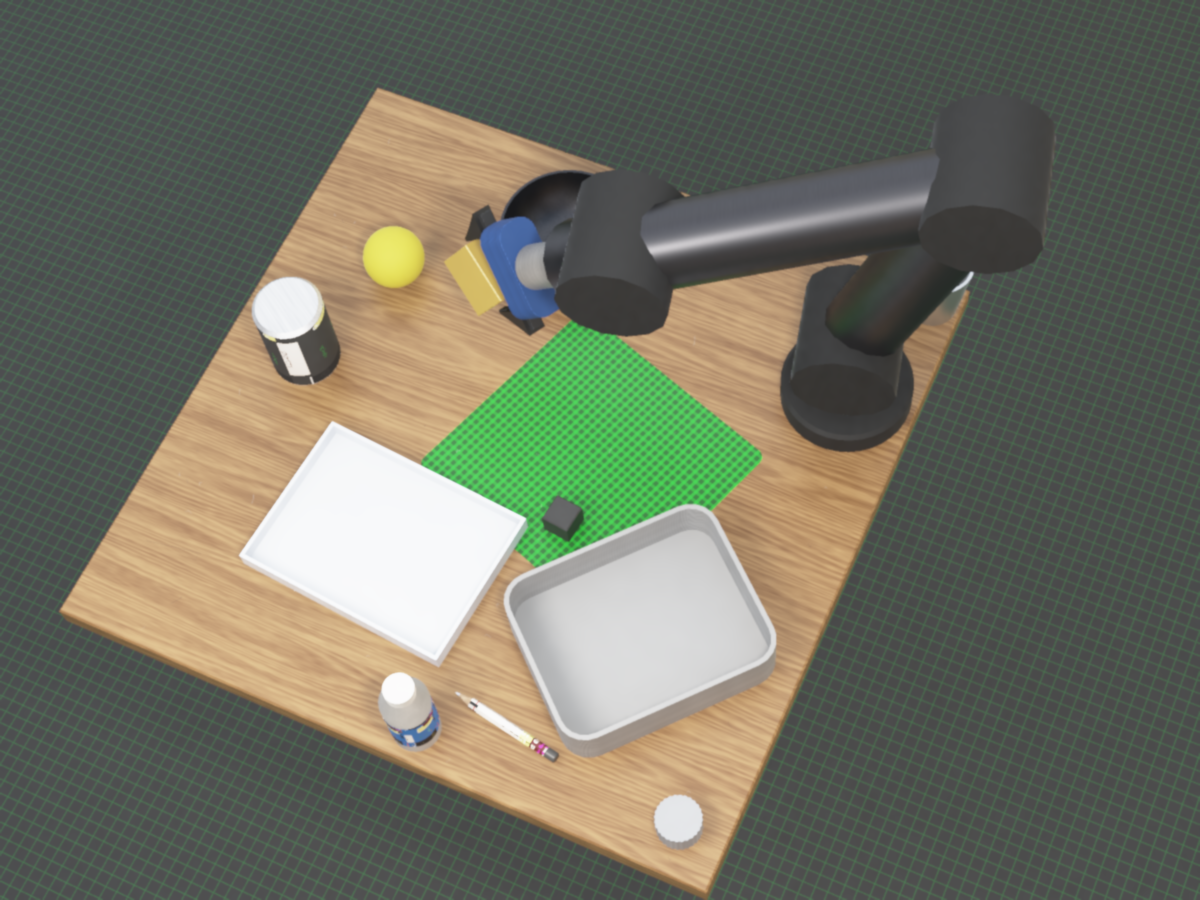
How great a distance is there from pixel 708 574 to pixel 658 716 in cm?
17.2

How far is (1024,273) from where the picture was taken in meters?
3.208

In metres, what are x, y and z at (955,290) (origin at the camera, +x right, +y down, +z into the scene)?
(0.364, -0.163, 2.045)

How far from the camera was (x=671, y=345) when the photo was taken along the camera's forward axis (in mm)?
2137

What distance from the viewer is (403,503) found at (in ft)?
6.797

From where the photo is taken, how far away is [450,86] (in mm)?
3454

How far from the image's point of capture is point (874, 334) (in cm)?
189.5

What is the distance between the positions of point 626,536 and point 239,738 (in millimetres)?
1162

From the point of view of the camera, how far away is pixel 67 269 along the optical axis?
3340mm

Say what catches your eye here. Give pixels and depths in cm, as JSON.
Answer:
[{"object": "block", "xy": [563, 518], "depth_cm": 202.1}, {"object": "cap", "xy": [678, 822], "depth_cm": 187.6}]

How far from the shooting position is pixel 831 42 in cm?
343.9

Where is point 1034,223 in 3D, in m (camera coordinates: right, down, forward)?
(0.360, -0.188, 1.655)

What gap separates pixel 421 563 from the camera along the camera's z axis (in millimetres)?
2040

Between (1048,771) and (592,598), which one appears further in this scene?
(1048,771)

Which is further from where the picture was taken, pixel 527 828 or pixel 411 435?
pixel 527 828

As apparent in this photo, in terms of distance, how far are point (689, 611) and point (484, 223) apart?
43.5cm

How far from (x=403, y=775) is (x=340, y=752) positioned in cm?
10.2

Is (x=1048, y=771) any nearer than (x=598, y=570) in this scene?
No
